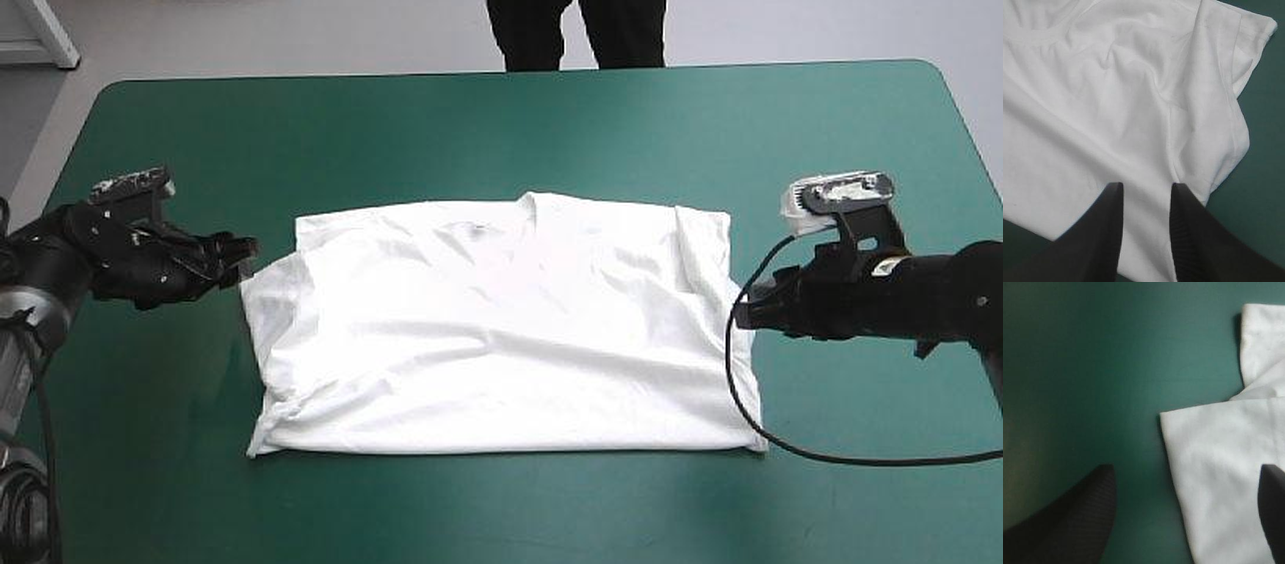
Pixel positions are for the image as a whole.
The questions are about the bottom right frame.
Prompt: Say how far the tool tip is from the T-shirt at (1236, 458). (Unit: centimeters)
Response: 8.9 cm.

